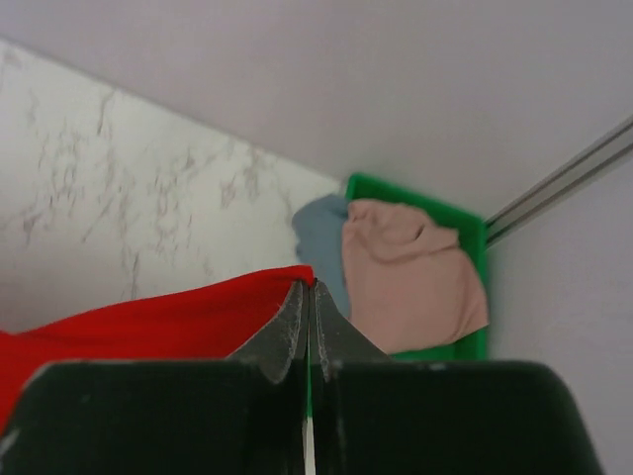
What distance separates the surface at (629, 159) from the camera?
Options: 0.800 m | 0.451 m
0.451 m
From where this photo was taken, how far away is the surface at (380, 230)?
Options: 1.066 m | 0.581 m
0.581 m
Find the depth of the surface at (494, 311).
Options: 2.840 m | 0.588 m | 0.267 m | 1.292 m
0.588 m
